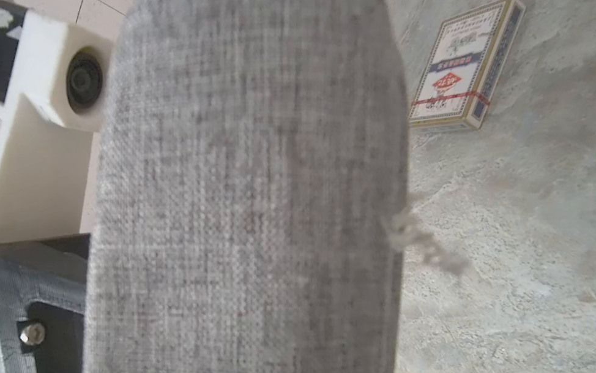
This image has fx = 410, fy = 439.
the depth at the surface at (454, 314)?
Approximately 13 in.
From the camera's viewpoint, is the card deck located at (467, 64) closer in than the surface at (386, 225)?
no
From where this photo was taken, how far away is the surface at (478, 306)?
About 12 in.
